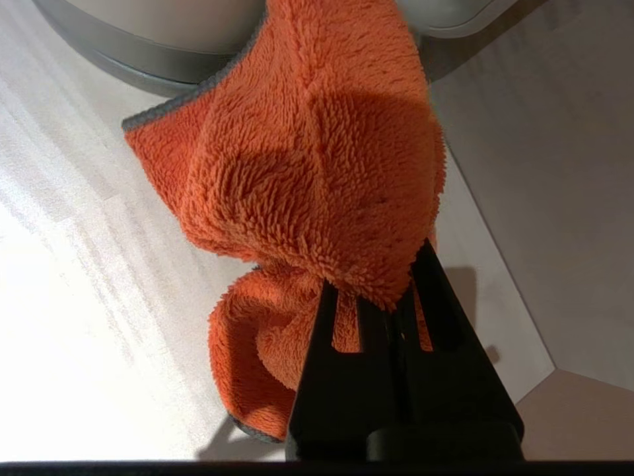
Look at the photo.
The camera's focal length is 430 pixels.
In three-dimensional space, how far apart are the surface at [486, 59] and the tabletop @ [22, 298] (inches)? Number only.
Answer:
8.6
Is the surface at [17, 396] less than 18 in away from where the picture was taken? Reply YES or NO.
Answer:
YES.
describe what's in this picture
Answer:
A black gripper is holding a fluffy orange cloth with grey edging over a pale wood-grain surface, with part of a rounded, light-coloured object at the top.
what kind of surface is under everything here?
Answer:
pale, wood-grain-look surface
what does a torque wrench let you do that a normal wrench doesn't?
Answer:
It lets you tighten a fastener to a specific set torque.
Of the surface at [24, 102] and the surface at [568, 53], which one is farther from the camera?
Answer:
surface at [24, 102]
Quick one: depth of the surface at [468, 297] (inches)? Number only.
Answer:
9.7
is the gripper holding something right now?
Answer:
yes, it is
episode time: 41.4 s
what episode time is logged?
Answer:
The logged episode time is 41.4 s.
